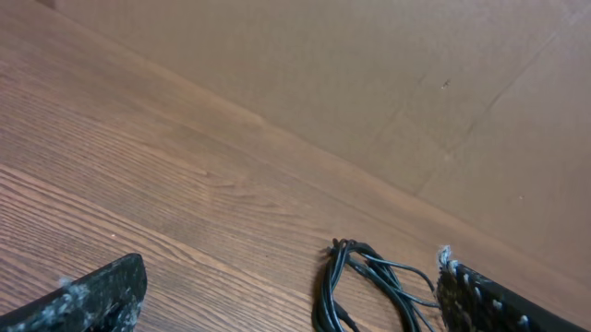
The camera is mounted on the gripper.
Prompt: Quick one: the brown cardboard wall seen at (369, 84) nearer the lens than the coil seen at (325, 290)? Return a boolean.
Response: false

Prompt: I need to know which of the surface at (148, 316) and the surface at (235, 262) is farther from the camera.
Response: the surface at (235, 262)

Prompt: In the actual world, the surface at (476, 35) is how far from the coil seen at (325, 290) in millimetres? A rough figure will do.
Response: approximately 494 mm

